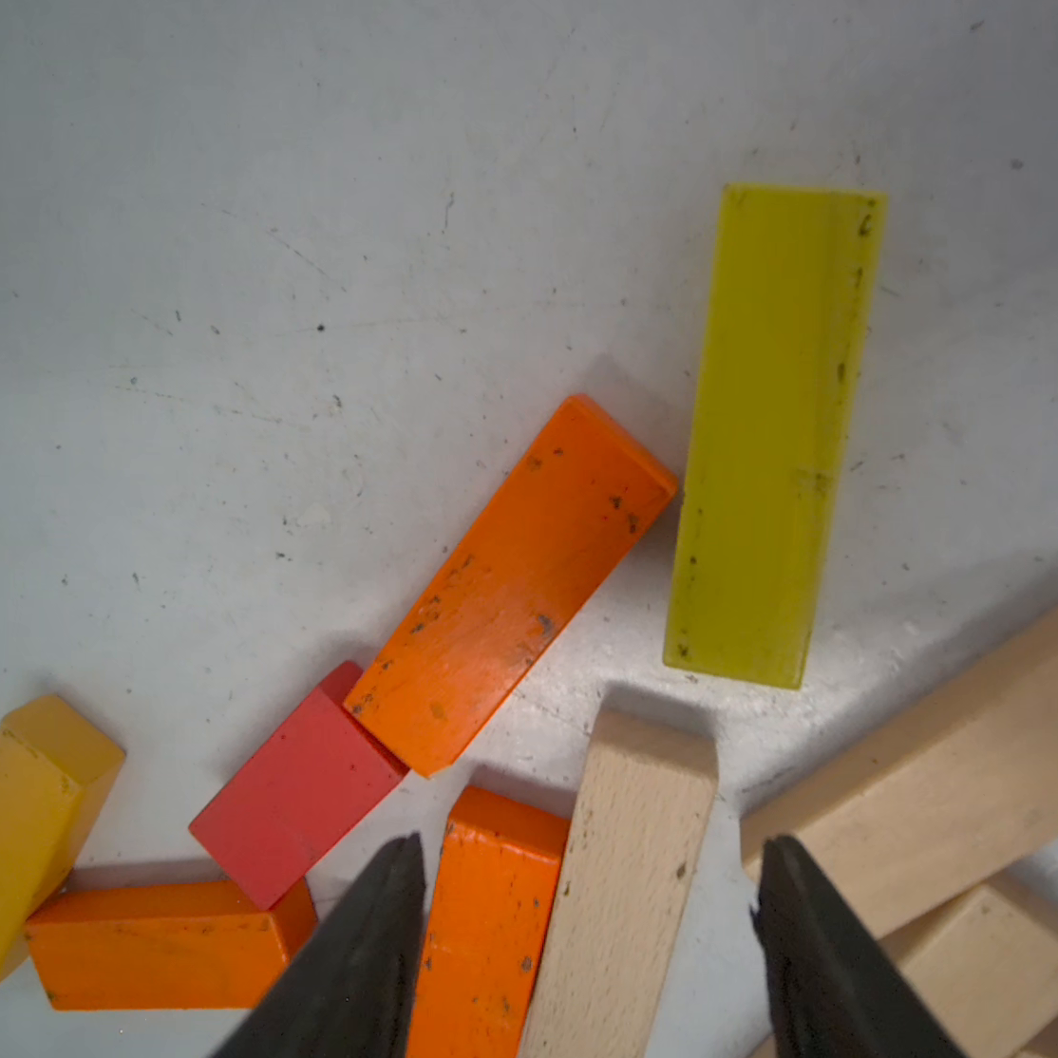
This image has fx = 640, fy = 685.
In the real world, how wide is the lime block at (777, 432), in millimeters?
28 millimeters wide.
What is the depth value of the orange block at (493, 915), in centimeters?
I'd say 15.3 centimeters.
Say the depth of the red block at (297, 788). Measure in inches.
6.2 inches or so.
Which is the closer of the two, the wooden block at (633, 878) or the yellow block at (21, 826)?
That's the wooden block.
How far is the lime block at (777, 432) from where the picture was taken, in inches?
It's about 4.8 inches away.
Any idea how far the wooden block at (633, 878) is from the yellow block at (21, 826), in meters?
They're about 0.171 meters apart.
